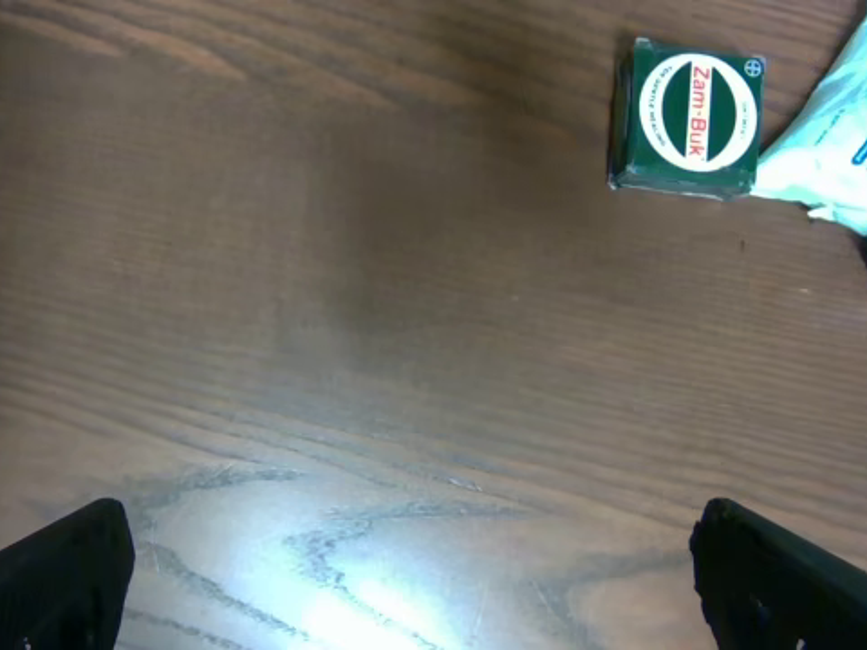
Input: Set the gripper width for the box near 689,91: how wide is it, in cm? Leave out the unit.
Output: 6.3
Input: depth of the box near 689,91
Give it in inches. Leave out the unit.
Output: 10.3
